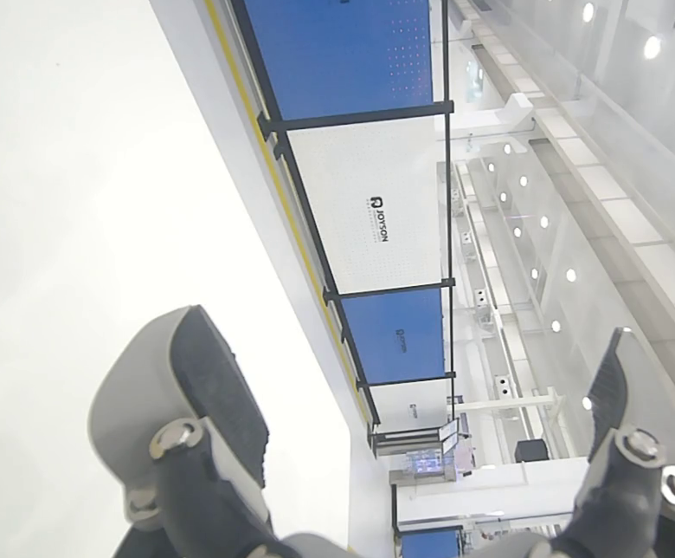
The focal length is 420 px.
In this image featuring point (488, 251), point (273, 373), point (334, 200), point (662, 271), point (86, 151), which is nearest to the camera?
point (86, 151)

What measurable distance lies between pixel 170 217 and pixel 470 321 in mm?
6646

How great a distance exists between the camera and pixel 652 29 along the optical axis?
4.975 m

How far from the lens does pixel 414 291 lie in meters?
2.633

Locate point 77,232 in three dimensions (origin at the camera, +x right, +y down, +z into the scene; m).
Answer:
(-0.167, -0.029, 0.292)

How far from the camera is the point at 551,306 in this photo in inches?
245.18

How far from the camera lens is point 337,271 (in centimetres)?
263.3

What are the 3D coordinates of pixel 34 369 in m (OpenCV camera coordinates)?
(-0.167, 0.051, 0.247)

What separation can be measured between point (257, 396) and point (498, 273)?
7.160 metres

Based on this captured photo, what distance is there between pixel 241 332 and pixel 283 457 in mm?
208

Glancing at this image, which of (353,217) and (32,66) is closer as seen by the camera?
(32,66)

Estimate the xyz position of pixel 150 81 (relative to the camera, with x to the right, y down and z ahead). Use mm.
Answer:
(-165, -176, 400)

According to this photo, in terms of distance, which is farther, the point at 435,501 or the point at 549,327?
the point at 549,327

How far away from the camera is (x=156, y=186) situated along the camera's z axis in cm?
38.8

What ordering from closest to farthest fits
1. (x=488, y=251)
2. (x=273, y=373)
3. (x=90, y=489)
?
(x=90, y=489) < (x=273, y=373) < (x=488, y=251)

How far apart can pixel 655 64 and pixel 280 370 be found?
273.16 inches

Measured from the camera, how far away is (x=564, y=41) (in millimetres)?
7004

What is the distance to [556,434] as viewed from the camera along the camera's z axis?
523.6 cm

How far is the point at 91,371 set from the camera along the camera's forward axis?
287 millimetres

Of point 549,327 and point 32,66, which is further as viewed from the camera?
point 549,327

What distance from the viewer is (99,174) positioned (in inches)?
12.63

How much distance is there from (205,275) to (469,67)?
31.095 ft

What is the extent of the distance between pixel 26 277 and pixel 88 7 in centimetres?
21.1
